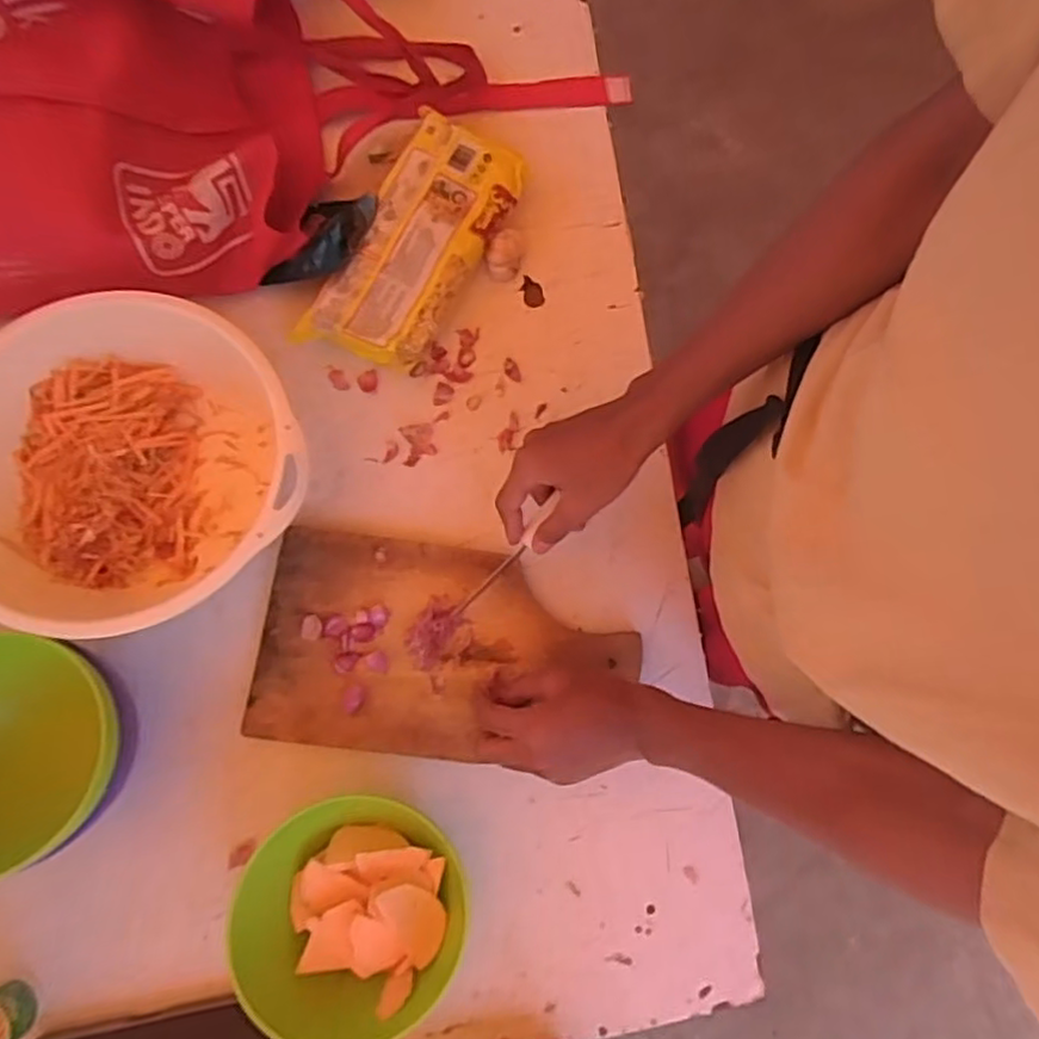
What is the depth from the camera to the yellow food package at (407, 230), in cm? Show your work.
Edges: (482, 134), (351, 354)
Real size across the view ≈ 22.4 cm
Apparent size = √((482 − 351)² + (354 − 134)²) = 256 px
Focal length ≈ 750 px
Distance = focal length × real size ÷ apparent size = 750 × 22.4 ÷ 256 = 65.6 cm
